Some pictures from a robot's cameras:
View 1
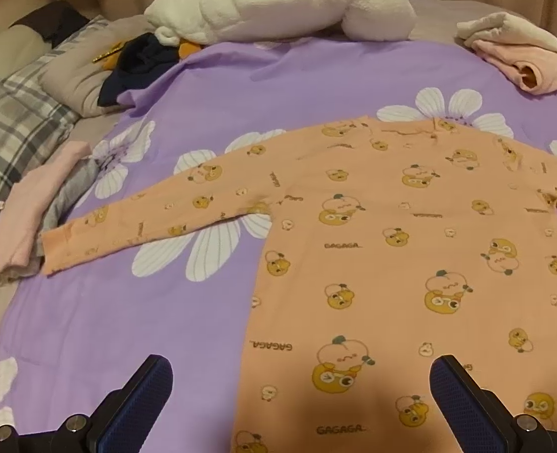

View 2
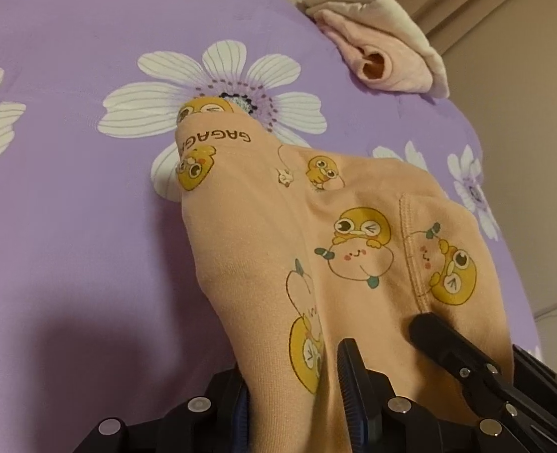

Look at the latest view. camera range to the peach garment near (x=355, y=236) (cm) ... 17
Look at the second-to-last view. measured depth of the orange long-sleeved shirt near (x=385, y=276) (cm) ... 26
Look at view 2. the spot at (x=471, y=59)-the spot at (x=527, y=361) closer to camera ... spot at (x=527, y=361)
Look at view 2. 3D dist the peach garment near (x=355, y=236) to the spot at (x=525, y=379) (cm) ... 14
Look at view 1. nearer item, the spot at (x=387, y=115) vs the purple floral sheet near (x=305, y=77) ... spot at (x=387, y=115)
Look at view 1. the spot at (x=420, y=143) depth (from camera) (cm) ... 38
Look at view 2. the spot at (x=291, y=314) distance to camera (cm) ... 9
